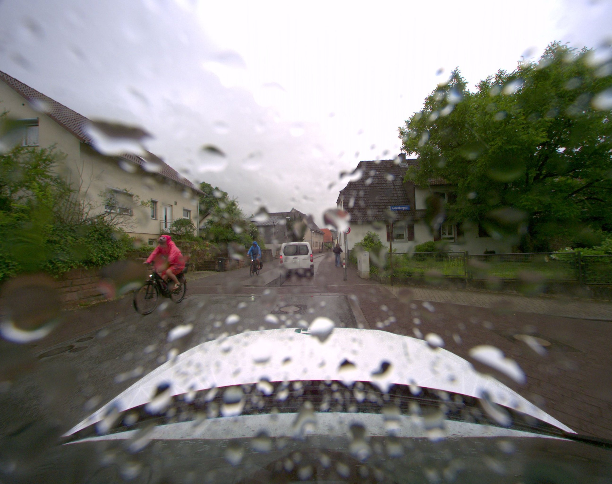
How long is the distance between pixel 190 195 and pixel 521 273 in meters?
21.9

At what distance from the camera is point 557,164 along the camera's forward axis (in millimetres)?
10954

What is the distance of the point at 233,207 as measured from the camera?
27313mm

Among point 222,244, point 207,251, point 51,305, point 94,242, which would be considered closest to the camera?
point 51,305

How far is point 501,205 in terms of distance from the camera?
46.6 feet

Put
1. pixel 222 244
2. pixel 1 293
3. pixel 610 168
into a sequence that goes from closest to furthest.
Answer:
pixel 1 293, pixel 610 168, pixel 222 244

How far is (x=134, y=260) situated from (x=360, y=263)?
27.4ft

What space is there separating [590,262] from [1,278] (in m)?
14.1

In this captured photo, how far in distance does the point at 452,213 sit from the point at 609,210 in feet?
24.9

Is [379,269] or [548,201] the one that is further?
[548,201]

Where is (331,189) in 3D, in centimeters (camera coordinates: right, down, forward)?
(90, -212, 953)

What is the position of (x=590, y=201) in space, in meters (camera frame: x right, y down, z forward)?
(14.35, -1.99, 11.73)

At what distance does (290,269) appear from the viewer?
1120 centimetres

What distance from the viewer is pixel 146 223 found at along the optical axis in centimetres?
1464

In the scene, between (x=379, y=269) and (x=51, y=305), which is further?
(x=379, y=269)

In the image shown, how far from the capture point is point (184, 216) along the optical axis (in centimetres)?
1881

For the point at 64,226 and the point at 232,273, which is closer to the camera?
the point at 64,226

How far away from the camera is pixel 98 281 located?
6.47 metres

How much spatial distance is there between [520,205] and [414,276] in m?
7.69

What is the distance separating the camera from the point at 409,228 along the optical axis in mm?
17353

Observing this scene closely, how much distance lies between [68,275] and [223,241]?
15.2 m

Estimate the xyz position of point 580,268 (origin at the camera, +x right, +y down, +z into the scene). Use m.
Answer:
(7.72, 0.79, 6.54)

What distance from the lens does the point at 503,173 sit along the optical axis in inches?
442
